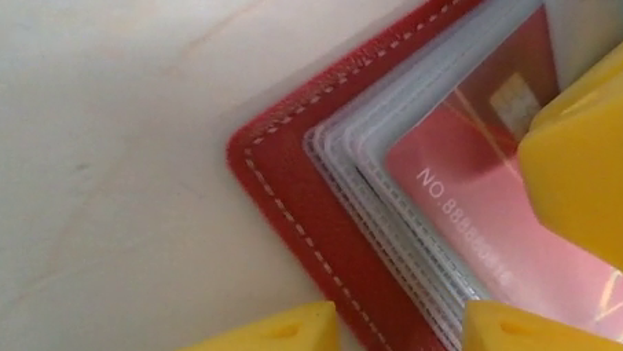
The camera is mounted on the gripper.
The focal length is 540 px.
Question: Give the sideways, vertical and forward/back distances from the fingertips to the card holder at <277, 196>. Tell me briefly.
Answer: 0.022 m to the left, 0.020 m up and 0.011 m forward.

